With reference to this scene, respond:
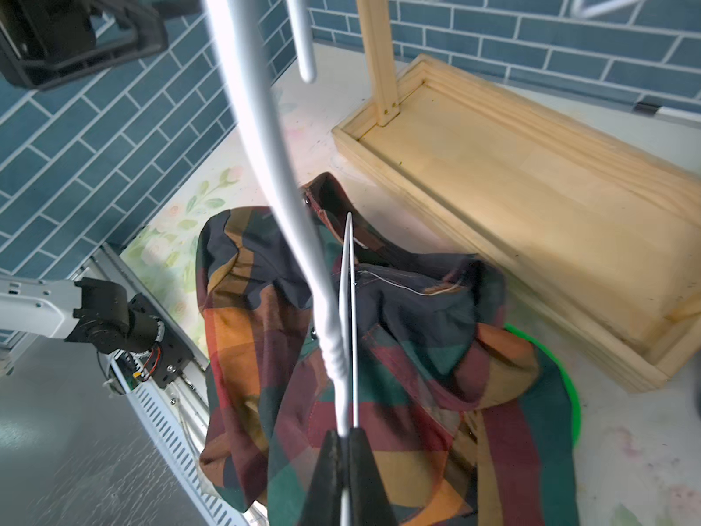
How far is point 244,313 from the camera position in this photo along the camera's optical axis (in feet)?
0.999

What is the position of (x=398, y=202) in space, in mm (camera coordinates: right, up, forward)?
(83, 97, 527)

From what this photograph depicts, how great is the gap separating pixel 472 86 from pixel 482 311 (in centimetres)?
44.8

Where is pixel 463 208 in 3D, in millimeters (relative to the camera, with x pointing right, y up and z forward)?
(182, 80, 490)

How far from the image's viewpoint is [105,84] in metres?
0.550

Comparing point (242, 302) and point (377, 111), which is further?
point (377, 111)

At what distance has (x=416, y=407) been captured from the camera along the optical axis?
0.818 feet

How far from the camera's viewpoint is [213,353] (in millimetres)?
282

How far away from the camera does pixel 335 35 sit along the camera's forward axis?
0.771m

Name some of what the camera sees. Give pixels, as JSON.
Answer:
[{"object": "bare white wire hanger", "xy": [278, 183]}]

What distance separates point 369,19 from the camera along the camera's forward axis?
1.479 feet

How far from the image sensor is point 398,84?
0.591 meters

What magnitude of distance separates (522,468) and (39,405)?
78.1cm

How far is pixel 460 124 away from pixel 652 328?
1.311ft

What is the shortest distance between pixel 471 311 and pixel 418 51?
64.5 cm

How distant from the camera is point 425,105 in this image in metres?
0.601

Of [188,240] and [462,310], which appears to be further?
[188,240]
